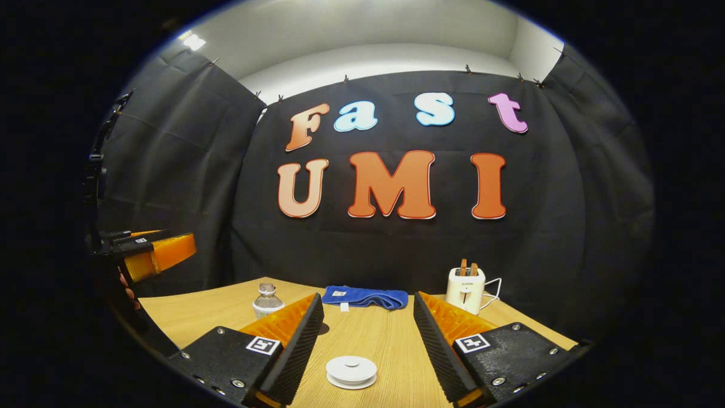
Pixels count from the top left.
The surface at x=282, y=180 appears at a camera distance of 0.911 m.
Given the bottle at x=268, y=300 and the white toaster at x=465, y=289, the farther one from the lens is the white toaster.
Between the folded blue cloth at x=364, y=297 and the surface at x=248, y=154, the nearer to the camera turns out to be the folded blue cloth at x=364, y=297.
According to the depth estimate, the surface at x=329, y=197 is 0.836 m from the camera.
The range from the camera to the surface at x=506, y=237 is 0.572 m.
